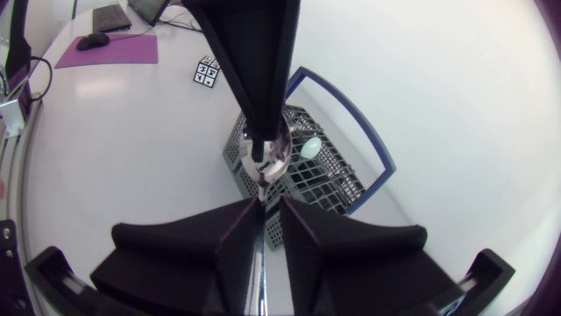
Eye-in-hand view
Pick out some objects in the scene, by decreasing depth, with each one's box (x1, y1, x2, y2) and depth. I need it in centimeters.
- black and white cube: [194, 56, 220, 88], 47.2 cm
- purple mouse pad: [54, 34, 158, 68], 43.5 cm

